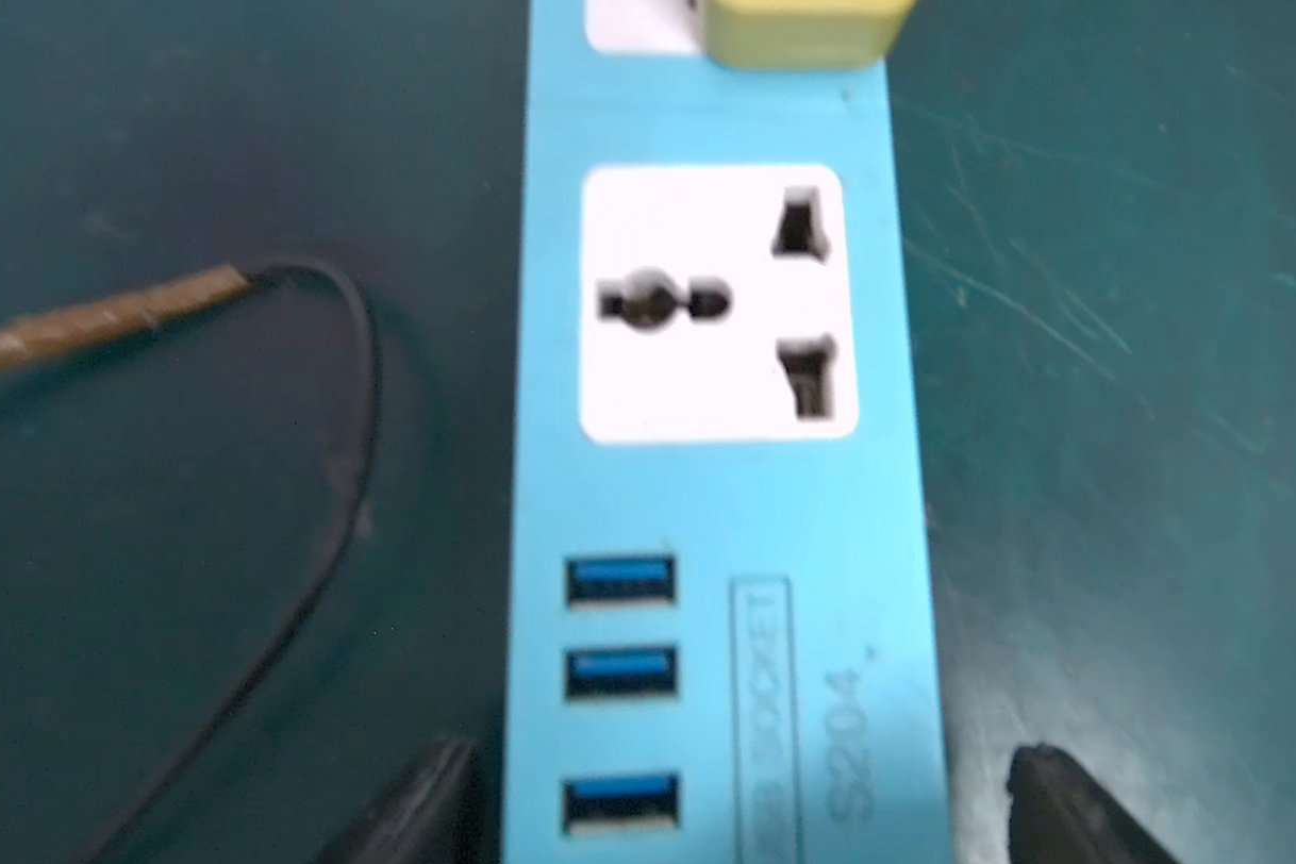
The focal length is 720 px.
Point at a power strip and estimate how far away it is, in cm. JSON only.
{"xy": [726, 774], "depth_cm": 7.7}
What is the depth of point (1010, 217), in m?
0.125
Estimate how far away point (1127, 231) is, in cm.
12.6
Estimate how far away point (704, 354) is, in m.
0.085
